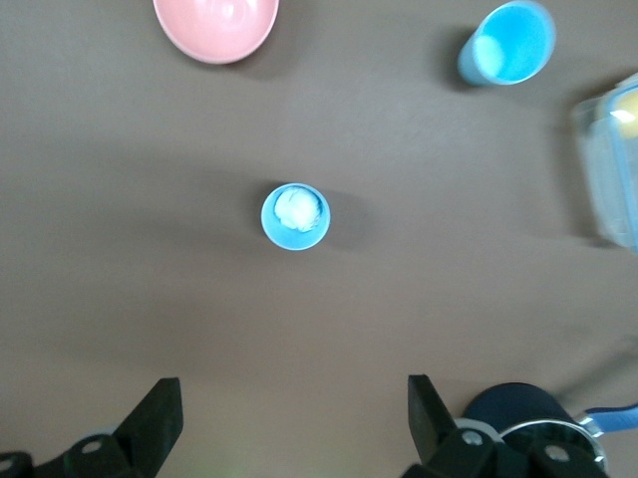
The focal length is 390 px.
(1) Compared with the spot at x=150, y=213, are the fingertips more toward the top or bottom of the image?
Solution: Bottom.
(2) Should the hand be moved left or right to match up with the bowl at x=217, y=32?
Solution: Left.
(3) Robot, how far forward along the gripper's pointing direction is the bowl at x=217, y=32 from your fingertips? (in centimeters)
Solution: 32.0 cm.
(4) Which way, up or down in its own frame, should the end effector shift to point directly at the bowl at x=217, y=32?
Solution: Up.
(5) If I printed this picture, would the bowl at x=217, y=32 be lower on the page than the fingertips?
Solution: No.
